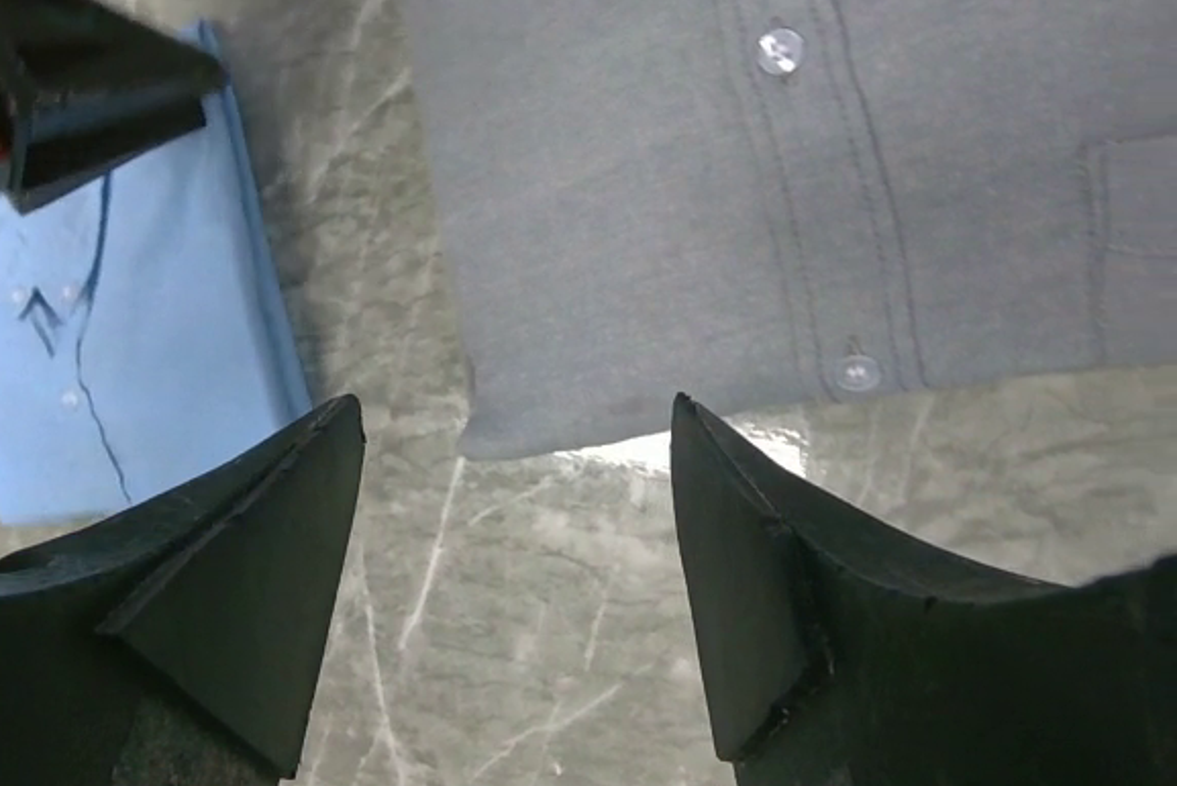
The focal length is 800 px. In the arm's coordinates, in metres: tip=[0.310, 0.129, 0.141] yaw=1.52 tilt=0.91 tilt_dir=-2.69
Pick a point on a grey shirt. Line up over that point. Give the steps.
Grey shirt: at (798, 113)
Spot straight below the gripper: (696, 354)
Gap right in the image ≈ 0.025 m
Gap up in the image ≈ 0.065 m
Image right, in the arm's axes = (cos(yaw), sin(yaw)) = (cos(1.52), sin(1.52)) = (0.051, 0.999)
Image up, in the arm's axes = (-sin(yaw), cos(yaw)) = (-0.999, 0.051)
Move = gap right · image right + gap up · image up = 0.025 · (0.051, 0.999) + 0.065 · (-0.999, 0.051) = (-0.064, 0.028) m
New position = tip + move = (0.310, 0.129) + (-0.064, 0.028) = (0.246, 0.157) m
Length of the move = √((-0.064)² + 0.028²) = 0.070 m
Lined up before moving (within 0.02 m)? 0.070 ≥ 0.02, so no
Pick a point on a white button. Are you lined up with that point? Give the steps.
White button: at (780, 45)
Spot straight below the gripper: (696, 354)
Gap right in the image ≈ 0.020 m
Gap up in the image ≈ 0.083 m
Image right, in the arm's axes = (cos(yaw), sin(yaw)) = (cos(1.52), sin(1.52)) = (0.051, 0.999)
Image up, in the arm's axes = (-sin(yaw), cos(yaw)) = (-0.999, 0.051)
Move = gap right · image right + gap up · image up = 0.020 · (0.051, 0.999) + 0.083 · (-0.999, 0.051) = (-0.082, 0.024) m
New position = tip + move = (0.310, 0.129) + (-0.082, 0.024) = (0.228, 0.153) m
Length of the move = √((-0.082)² + 0.024²) = 0.085 m
Lined up (within 0.02 m)? 0.085 ≥ 0.02, so no
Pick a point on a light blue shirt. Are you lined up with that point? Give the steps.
Light blue shirt: at (127, 348)
Spot straight below the gripper: (696, 354)
Gap right in the image ≈ -0.302 m
Gap up in the image ≈ -0.023 m
Image right, in the arm's axes = (cos(yaw), sin(yaw)) = (cos(1.52), sin(1.52)) = (0.051, 0.999)
Image up, in the arm's axes = (-sin(yaw), cos(yaw)) = (-0.999, 0.051)
Move = gap right · image right + gap up · image up = -0.302 · (0.051, 0.999) + (-0.023) · (-0.999, 0.051) = (0.008, -0.303) m
New position = tip + move = (0.310, 0.129) + (0.008, -0.303) = (0.318, -0.174) m
Length of the move = √(0.008² + (-0.303)²) = 0.303 m
Lined up (within 0.02 m)? 0.303 ≥ 0.02, so no
